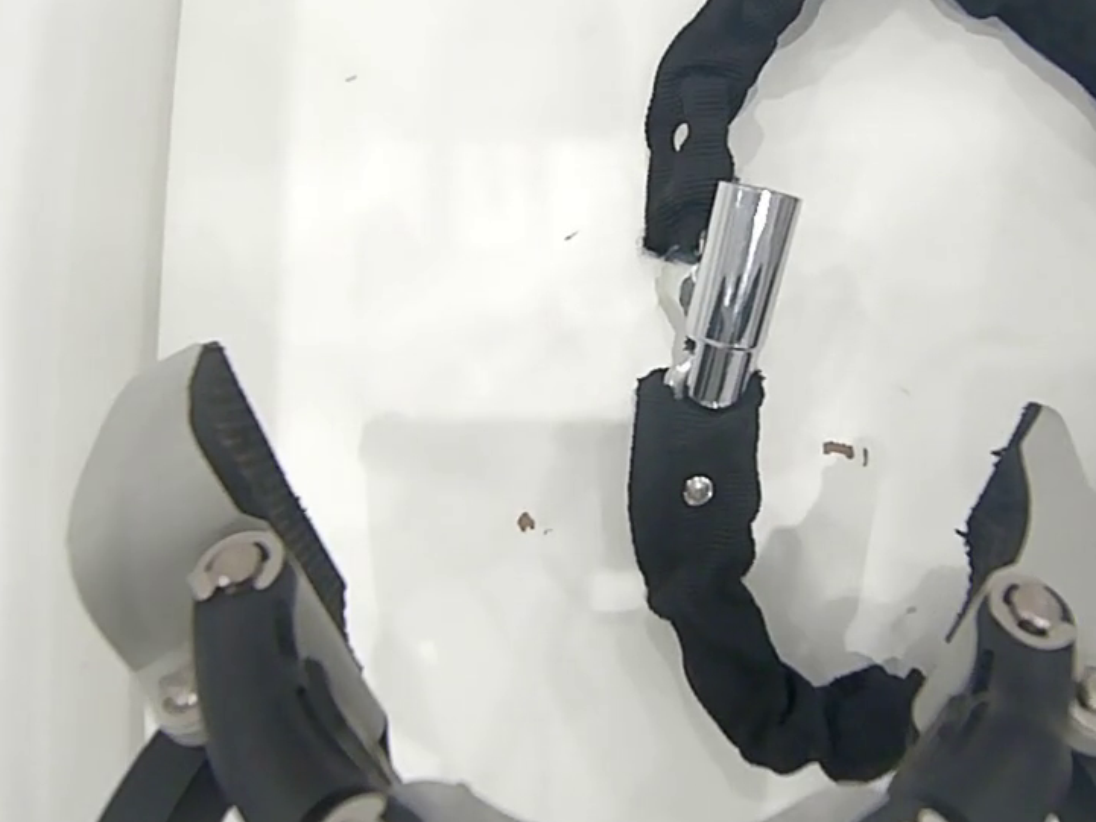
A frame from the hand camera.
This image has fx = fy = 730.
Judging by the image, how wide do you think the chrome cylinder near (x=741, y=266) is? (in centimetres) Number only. 2.0
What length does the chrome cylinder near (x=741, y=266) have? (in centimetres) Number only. 4.8
